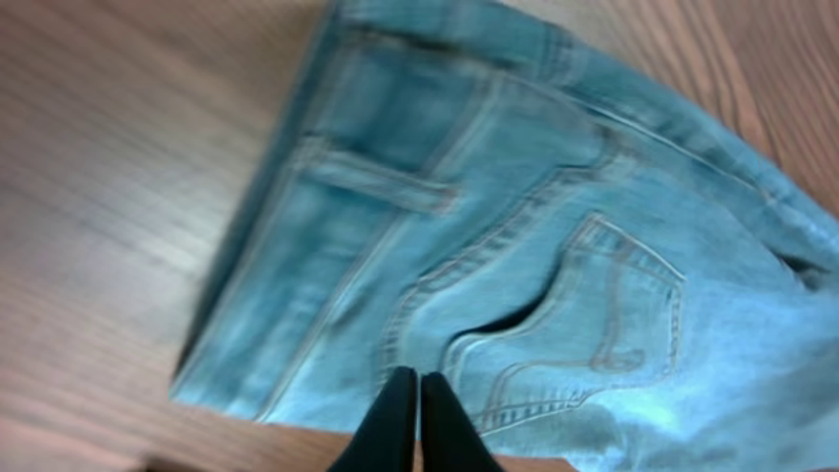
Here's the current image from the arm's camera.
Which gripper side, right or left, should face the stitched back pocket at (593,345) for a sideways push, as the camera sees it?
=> right
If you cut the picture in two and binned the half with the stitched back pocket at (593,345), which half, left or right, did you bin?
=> right
